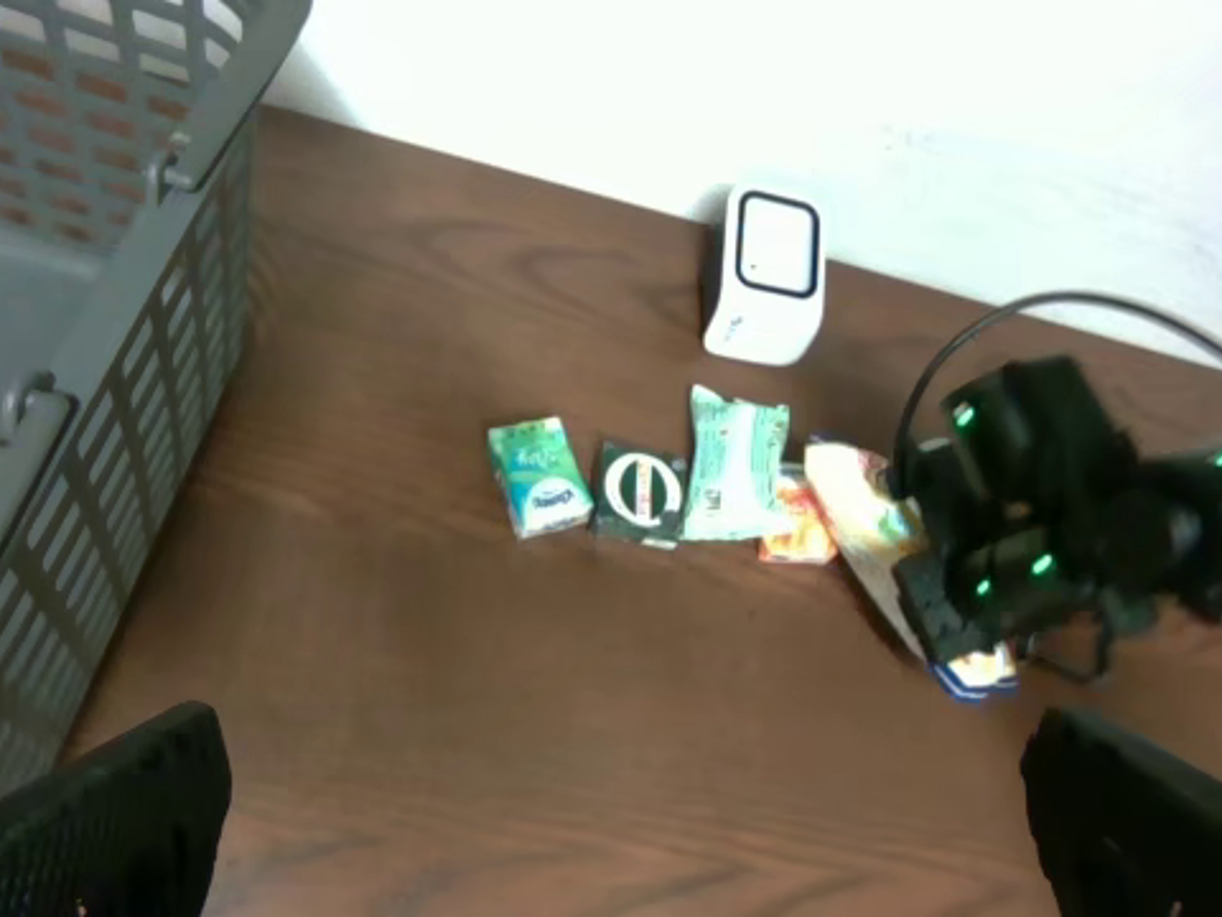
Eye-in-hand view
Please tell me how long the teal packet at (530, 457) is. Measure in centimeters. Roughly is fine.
8 centimeters.
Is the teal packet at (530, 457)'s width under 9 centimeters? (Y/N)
Y.
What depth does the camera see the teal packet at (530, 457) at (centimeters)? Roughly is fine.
56 centimeters.
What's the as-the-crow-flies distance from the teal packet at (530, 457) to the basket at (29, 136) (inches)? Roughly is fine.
14 inches.
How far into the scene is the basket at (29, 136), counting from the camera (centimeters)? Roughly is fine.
47 centimeters.
